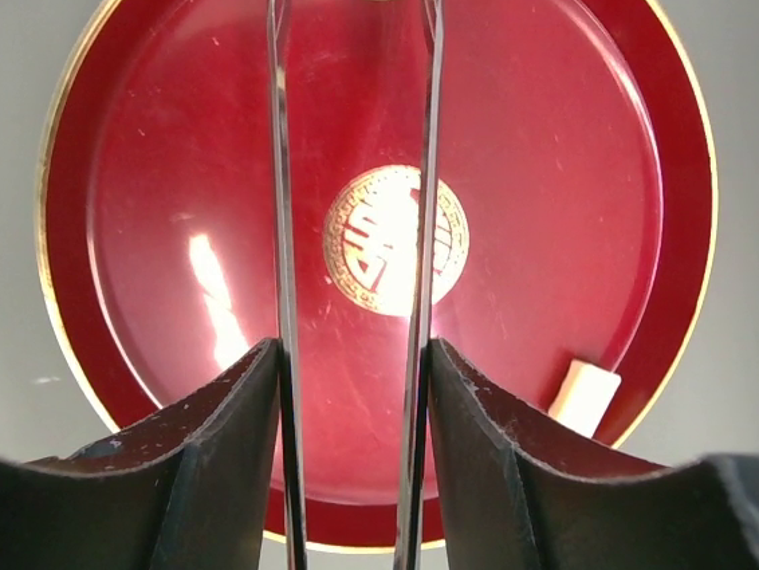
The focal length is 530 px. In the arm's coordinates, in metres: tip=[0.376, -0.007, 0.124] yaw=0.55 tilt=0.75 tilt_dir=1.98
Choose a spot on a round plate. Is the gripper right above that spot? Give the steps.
Round plate: at (577, 193)
Going straight down, the gripper lands at: (327, 292)
Gap right in the picture ≈ 0.124 m
Gap up in the picture ≈ 0.048 m
Picture right, in the arm's axes = (cos(yaw), sin(yaw)) = (cos(0.55), sin(0.55)) = (0.853, 0.523)
Picture up, in the arm's axes = (-sin(yaw), cos(yaw)) = (-0.523, 0.853)
Move = gap right × picture right + gap up × picture up = 0.124 × (0.853, 0.523) + 0.048 × (-0.523, 0.853) = (0.081, 0.106) m
Target = tip + move = (0.376, -0.007) + (0.081, 0.106) = (0.457, 0.099) m
Distance to move = √(0.081² + 0.106²) = 0.133 m
Lined up (within 0.02 m)? 0.133 ≥ 0.02, so no
